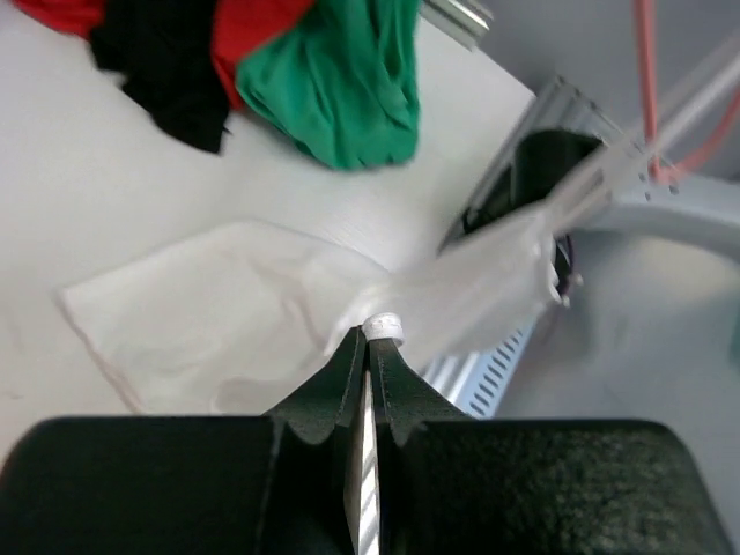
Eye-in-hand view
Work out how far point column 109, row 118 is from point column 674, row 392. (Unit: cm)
66.7 centimetres

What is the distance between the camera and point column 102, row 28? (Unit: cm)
41.0 centimetres

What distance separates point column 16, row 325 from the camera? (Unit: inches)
13.2 inches

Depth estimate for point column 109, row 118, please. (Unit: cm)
41.3 centimetres

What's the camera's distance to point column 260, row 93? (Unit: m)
0.421 metres

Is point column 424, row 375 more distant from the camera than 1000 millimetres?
No

